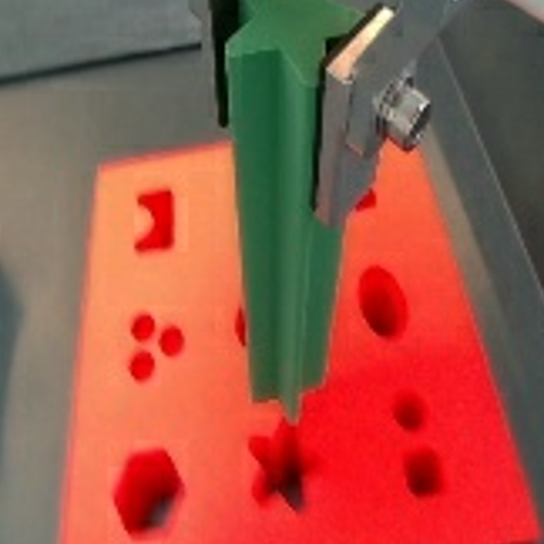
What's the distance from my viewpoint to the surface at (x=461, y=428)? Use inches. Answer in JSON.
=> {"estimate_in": 10.9}
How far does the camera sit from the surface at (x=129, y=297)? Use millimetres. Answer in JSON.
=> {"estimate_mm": 328}
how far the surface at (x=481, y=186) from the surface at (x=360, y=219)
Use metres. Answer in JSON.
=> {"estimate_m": 0.135}
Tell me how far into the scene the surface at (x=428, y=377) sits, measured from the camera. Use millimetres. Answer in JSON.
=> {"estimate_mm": 290}
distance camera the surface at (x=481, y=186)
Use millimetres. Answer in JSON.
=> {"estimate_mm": 418}
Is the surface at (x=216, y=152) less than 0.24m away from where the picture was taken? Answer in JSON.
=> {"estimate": false}
